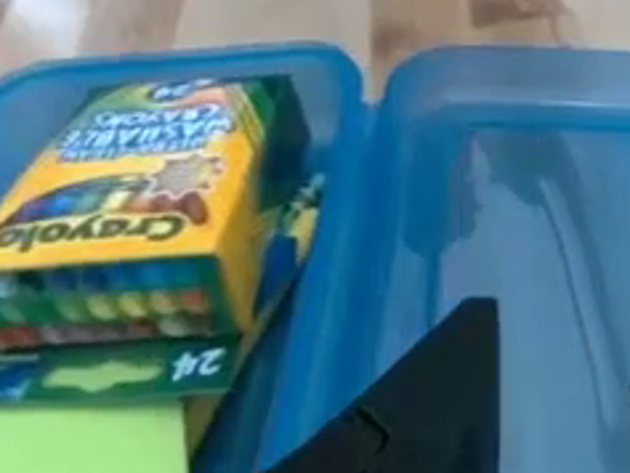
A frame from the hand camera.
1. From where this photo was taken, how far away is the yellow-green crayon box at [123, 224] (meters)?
Roughly 0.231 m
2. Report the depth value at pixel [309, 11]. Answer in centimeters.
Roughly 38.6 cm
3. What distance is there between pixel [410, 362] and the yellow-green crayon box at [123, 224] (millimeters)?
Roughly 158 mm
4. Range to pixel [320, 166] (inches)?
Roughly 11.9 in
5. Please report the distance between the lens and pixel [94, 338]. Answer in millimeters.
Roughly 236 mm
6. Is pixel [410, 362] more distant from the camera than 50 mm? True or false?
True
